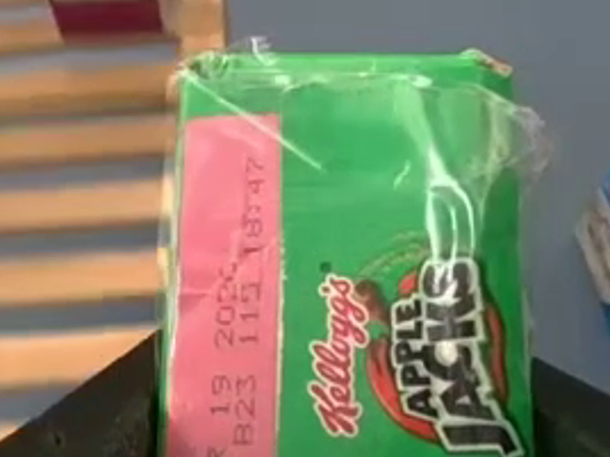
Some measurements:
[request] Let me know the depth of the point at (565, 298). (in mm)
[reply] Around 414 mm.
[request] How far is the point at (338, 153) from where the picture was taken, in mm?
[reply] It's roughly 84 mm from the lens.
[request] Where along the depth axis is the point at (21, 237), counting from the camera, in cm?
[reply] Roughly 23.5 cm.
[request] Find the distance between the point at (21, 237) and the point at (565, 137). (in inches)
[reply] Roughly 13.8 in in a straight line.
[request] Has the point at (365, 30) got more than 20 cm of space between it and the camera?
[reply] yes
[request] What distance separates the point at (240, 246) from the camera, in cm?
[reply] It's roughly 8.2 cm from the lens.
